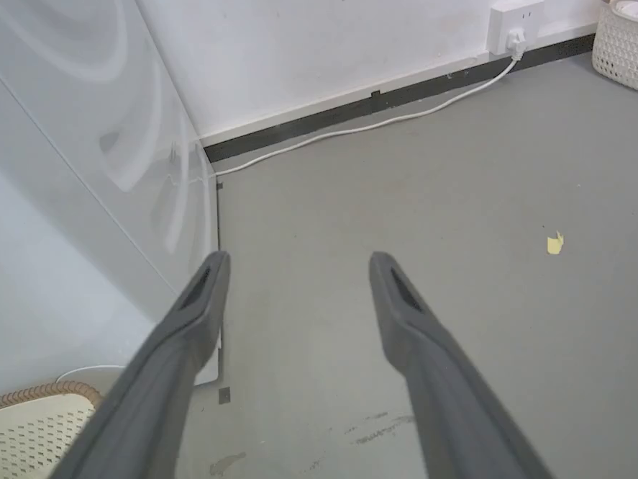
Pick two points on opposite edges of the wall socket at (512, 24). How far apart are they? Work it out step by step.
Physical size ~ 10.6 cm
Endpoints: (489, 22), (539, 28)
Apparent size = sqrt((539 - 489)**2 + (28 - 22)**2) = 50 px
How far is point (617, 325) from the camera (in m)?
0.410
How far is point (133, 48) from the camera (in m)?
0.488
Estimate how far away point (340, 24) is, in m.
0.664
